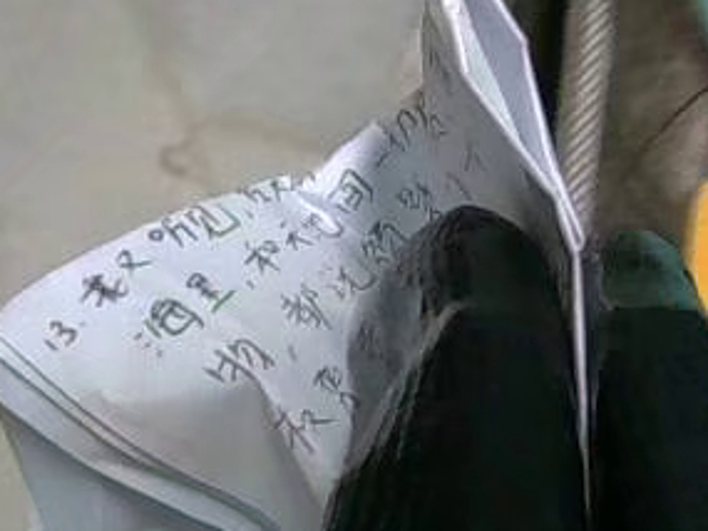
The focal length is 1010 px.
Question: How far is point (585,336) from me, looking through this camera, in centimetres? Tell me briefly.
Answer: The camera is separated from point (585,336) by 7.6cm.

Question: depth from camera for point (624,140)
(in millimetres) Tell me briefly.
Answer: From where the picture was taken, point (624,140) is about 329mm away.

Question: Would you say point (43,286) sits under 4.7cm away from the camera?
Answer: No.

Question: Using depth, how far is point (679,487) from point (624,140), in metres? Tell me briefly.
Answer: Straight-line distance, point (679,487) to point (624,140): 0.284m.

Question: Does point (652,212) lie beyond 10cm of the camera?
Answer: Yes.

